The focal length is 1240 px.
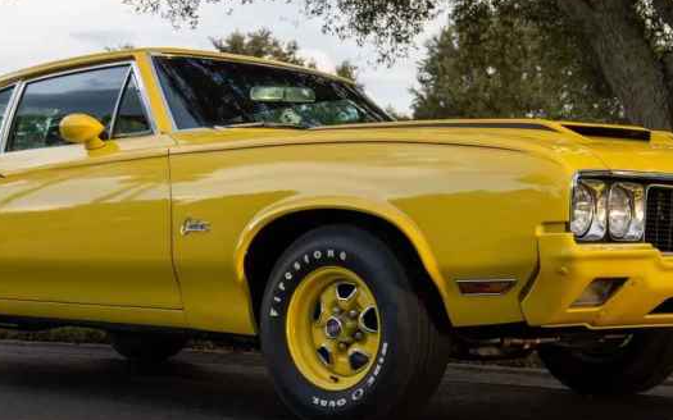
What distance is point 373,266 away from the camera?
4.96 metres

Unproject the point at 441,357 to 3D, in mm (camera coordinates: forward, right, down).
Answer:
(5023, 425, 599)

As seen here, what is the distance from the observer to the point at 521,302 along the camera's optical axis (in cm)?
471

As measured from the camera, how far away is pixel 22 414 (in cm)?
592

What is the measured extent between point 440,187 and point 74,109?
2.53 metres

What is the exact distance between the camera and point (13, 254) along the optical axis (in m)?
6.49

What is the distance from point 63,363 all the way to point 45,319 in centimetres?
176

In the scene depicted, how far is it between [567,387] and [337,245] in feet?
7.62

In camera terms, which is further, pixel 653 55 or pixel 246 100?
pixel 653 55

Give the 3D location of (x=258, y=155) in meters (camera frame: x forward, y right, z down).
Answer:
(5.43, -0.34, -0.24)

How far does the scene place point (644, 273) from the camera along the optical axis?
472cm

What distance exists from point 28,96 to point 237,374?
210cm

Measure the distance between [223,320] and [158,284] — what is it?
16.4 inches

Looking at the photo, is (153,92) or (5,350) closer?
(153,92)

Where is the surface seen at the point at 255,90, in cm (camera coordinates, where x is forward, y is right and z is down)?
(630, -41, -61)

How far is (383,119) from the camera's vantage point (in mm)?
6871

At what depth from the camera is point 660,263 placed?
478 centimetres

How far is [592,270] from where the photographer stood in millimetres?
4587

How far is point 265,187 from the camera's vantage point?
5.34m

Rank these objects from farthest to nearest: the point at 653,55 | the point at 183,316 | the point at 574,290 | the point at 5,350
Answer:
the point at 653,55
the point at 5,350
the point at 183,316
the point at 574,290

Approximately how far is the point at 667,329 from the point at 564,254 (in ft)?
6.02

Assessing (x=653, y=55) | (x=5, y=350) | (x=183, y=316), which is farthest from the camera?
(x=653, y=55)

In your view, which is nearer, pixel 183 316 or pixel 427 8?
pixel 183 316
